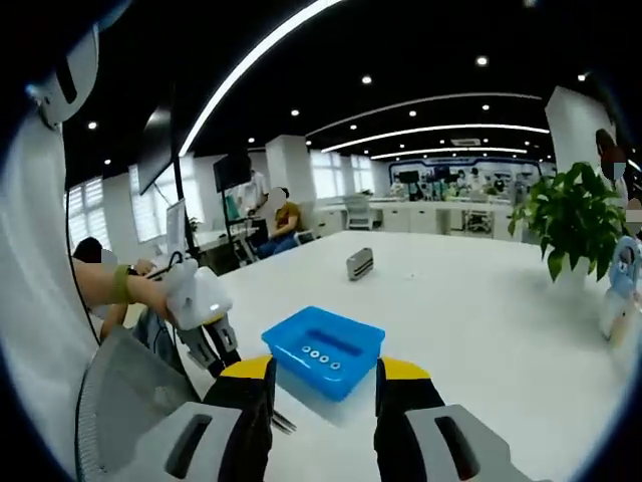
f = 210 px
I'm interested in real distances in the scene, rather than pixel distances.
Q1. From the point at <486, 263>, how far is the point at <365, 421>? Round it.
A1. ~65cm.

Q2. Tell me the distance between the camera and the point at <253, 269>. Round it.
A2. ~85cm.

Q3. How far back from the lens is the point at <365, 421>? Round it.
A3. ~20cm.

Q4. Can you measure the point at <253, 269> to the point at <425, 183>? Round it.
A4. ~535cm.

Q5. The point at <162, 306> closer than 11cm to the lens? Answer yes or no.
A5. No.

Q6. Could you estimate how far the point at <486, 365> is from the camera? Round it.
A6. ~22cm.

